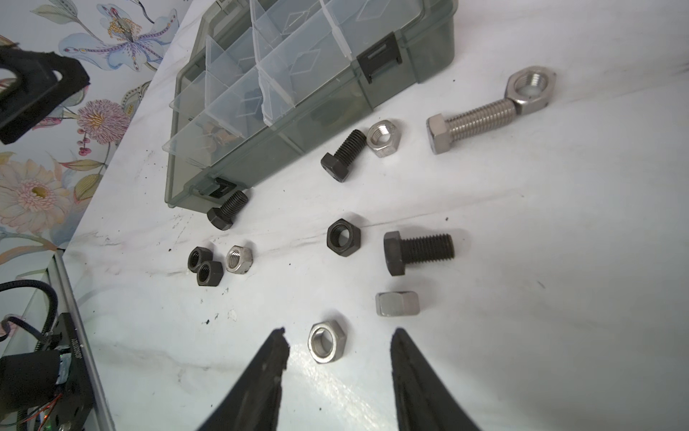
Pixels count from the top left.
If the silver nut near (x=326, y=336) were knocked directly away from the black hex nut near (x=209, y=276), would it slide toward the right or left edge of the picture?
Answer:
Right
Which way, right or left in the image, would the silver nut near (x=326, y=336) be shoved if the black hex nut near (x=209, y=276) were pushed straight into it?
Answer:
Right
